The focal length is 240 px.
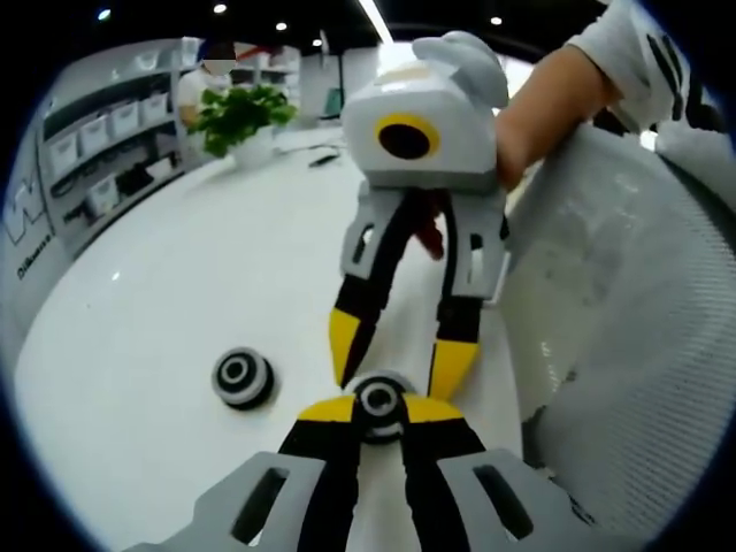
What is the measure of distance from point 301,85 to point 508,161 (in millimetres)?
4393

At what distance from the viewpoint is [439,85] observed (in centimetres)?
6.9

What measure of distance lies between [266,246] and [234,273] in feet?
0.179

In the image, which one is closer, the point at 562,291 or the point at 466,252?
the point at 466,252

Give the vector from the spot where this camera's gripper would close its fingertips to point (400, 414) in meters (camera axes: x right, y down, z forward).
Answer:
(0.010, 0.012, 0.001)

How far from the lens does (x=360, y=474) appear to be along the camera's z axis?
0.338 ft

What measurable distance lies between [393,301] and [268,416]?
132 millimetres

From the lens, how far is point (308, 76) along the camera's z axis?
2.818 meters

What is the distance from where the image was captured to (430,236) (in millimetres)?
169

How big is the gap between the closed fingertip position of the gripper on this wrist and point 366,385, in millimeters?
15

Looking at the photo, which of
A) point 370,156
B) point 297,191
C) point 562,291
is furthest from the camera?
point 297,191

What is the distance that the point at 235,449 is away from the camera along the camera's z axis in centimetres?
10.6

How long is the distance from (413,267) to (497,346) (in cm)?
11.1

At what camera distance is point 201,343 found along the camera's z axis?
16.6 centimetres

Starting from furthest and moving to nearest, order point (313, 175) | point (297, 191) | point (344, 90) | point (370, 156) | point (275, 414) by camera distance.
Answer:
point (344, 90), point (313, 175), point (297, 191), point (275, 414), point (370, 156)

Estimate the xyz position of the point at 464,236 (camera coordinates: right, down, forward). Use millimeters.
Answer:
(46, -24, 120)

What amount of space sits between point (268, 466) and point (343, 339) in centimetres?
9.2

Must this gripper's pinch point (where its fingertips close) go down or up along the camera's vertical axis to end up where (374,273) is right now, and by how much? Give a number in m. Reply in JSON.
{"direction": "up", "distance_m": 0.064}

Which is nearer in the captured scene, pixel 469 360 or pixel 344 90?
pixel 469 360

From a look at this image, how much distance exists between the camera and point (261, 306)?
0.655 ft

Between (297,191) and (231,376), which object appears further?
(297,191)

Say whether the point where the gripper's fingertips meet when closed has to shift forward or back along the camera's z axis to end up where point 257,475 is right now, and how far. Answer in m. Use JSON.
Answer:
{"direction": "back", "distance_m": 0.071}

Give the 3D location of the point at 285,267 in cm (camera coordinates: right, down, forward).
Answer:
(-9.2, -1.5, 24.1)

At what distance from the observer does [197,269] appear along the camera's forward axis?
0.245m

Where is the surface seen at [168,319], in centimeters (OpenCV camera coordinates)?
(-21.3, 3.8, 18.4)

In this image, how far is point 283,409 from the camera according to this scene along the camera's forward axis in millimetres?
132
